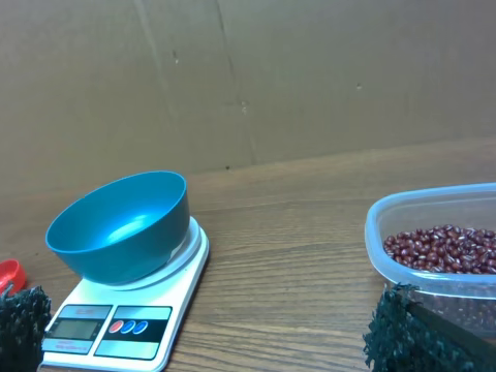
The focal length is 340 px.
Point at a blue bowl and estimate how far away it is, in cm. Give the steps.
Location: (100, 252)
Edges: (63, 260), (186, 199)
Size in the image = √((186 - 63)² + (260 - 199)²) = 137 px
True size ≈ 13.7 cm
Depth = focal length · true size / size in the image = 340 · 13.7 / 137 = 34.0 cm
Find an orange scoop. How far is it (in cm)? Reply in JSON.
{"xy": [6, 272], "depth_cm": 49.0}
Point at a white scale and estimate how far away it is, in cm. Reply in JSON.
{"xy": [112, 329], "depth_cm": 33.4}
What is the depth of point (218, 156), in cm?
66.2
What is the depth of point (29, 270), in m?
0.520
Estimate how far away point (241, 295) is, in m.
0.354
